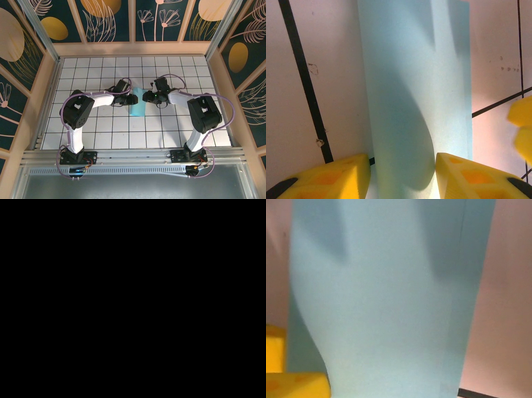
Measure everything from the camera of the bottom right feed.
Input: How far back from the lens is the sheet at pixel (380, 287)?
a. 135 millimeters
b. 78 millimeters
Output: a
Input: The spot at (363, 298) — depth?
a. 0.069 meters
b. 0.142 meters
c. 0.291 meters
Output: b
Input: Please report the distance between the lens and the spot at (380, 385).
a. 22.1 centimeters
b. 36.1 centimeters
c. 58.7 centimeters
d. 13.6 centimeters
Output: d
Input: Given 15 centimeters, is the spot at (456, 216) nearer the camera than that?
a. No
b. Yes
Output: b
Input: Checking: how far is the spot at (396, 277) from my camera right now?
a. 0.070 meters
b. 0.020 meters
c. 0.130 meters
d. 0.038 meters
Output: c
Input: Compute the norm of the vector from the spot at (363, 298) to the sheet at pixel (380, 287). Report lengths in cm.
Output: 1.2 centimeters
